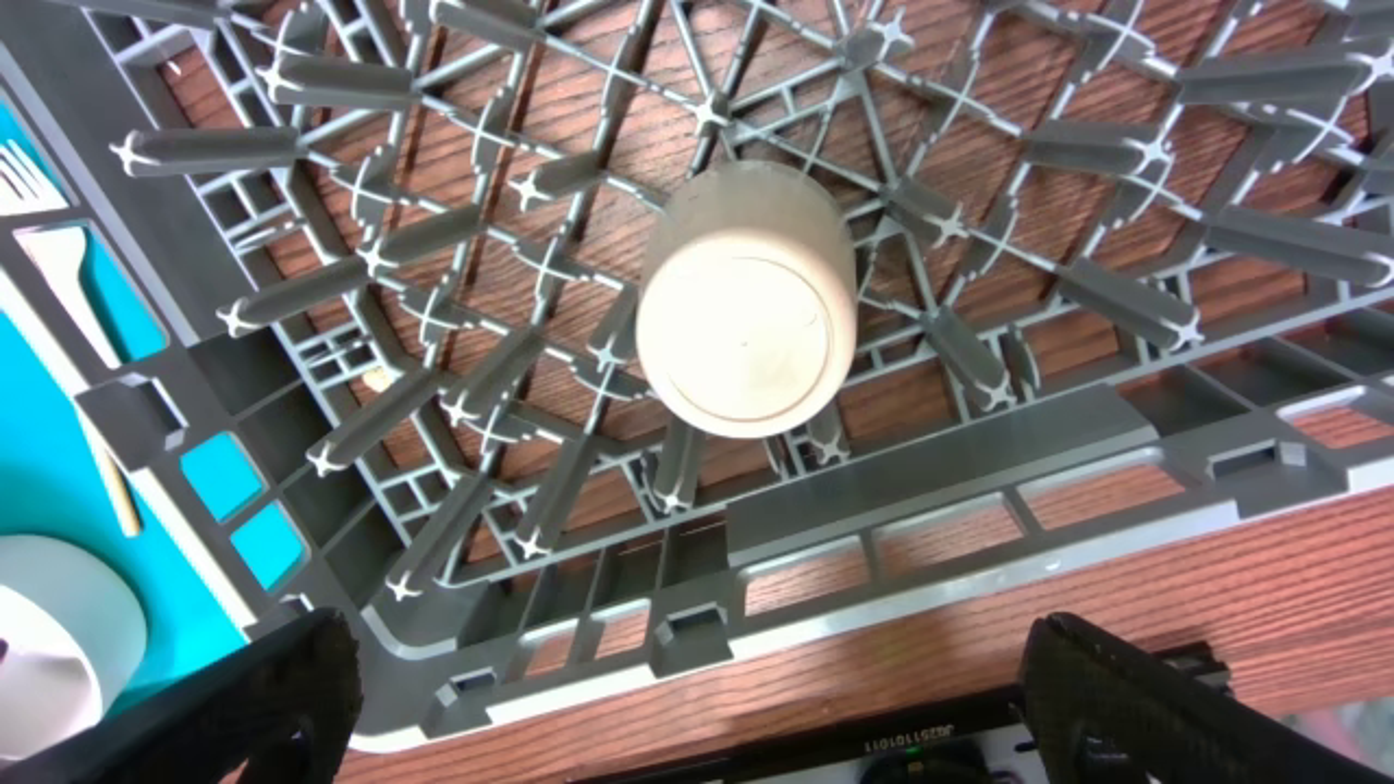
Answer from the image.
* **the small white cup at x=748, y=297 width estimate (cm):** 5.3
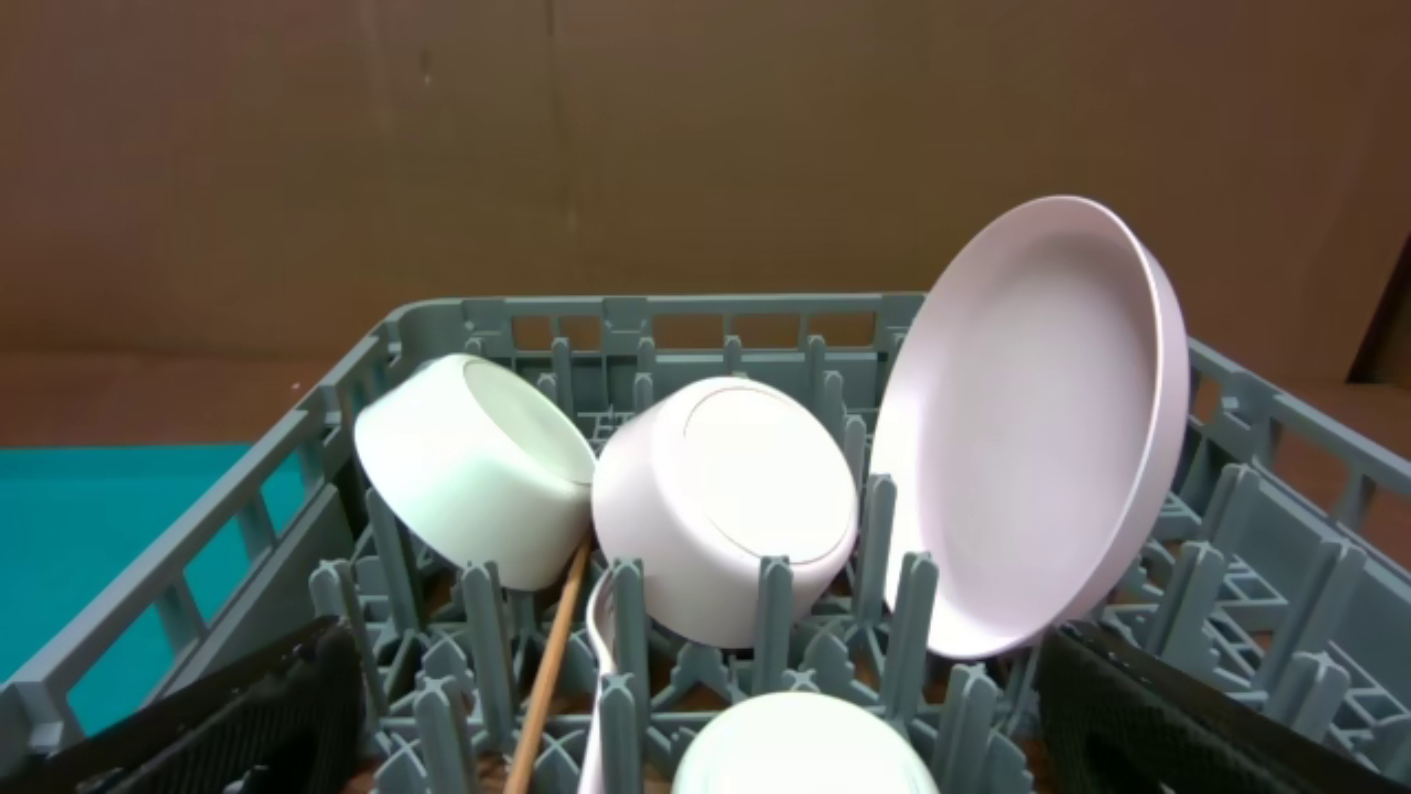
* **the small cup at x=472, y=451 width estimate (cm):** 10.4
